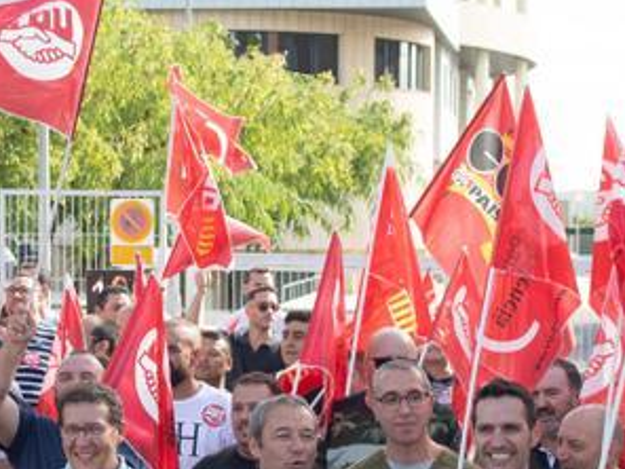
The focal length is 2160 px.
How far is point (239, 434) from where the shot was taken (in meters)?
8.93

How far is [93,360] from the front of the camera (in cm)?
851

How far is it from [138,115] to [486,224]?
31.7 meters

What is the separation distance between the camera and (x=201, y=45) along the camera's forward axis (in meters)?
45.0

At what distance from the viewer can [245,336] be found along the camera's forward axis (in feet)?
46.1

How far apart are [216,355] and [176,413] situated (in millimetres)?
1335

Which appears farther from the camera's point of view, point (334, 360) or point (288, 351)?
point (288, 351)

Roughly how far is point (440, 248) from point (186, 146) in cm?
270

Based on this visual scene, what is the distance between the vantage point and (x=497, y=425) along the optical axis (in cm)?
639

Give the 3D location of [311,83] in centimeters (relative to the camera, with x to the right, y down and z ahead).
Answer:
(-3, -334, 4790)

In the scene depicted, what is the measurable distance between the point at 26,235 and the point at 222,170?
7.26m

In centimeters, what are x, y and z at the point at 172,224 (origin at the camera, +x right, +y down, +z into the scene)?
(-86, -6, 1314)

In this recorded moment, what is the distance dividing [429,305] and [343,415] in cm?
283

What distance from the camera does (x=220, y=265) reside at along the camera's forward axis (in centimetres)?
1303

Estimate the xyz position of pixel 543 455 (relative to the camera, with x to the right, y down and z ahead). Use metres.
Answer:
(0.98, 0.94, 9.14)

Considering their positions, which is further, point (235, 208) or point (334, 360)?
point (235, 208)

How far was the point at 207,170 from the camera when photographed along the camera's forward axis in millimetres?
12845

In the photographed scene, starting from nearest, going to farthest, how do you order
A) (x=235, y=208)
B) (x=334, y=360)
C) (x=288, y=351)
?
(x=334, y=360) < (x=288, y=351) < (x=235, y=208)

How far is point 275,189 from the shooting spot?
44.6 meters

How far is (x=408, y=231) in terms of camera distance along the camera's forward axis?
1158cm

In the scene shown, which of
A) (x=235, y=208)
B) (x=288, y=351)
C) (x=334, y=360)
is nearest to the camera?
(x=334, y=360)

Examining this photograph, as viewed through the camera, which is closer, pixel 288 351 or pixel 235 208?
pixel 288 351

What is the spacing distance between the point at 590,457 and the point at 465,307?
10.1ft
